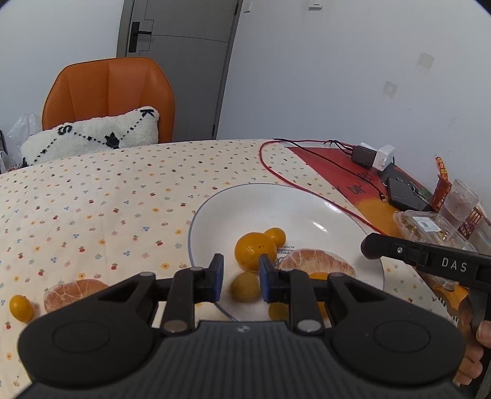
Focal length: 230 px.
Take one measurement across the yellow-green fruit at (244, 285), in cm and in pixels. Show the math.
True size ≈ 2.7 cm
Opposite edges: (243, 272), (246, 303)
Size in pixels = √((246 - 243)² + (303 - 272)²) = 31 px
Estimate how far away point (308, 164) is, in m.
0.468
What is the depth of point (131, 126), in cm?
63.3
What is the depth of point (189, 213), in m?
0.276
